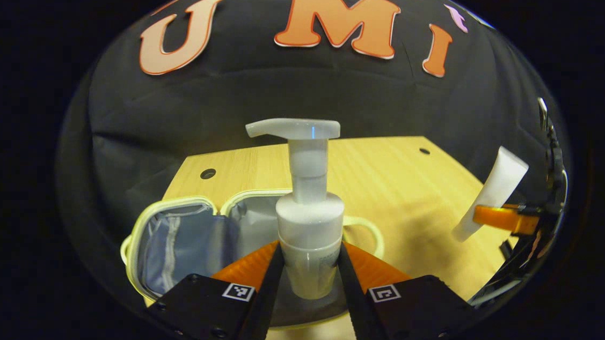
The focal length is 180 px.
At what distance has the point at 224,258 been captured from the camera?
22.1 centimetres

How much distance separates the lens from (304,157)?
0.090 meters

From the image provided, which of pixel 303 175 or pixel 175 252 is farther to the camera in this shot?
pixel 175 252

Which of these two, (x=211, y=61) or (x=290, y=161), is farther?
(x=211, y=61)

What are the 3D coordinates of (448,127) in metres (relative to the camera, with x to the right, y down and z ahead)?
(0.845, -0.288, 0.704)

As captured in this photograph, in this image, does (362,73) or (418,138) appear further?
(418,138)

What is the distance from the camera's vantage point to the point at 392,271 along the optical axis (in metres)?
0.080

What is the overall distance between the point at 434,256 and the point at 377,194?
23.3 cm

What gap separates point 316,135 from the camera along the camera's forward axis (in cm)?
8.3

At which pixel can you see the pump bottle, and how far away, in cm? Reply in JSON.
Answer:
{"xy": [310, 218], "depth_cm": 9.3}

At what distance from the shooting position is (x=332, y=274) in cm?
11.9

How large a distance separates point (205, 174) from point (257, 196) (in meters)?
0.287

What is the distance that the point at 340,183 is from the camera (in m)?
0.448

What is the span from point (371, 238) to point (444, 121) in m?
0.876

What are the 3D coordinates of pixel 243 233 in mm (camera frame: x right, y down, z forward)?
(-124, 149, 320)

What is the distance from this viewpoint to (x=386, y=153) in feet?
1.911

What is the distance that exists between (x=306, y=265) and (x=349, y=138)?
621 mm

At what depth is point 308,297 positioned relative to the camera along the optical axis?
127 millimetres

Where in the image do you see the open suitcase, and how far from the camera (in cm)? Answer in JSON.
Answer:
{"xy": [183, 234], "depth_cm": 27.7}
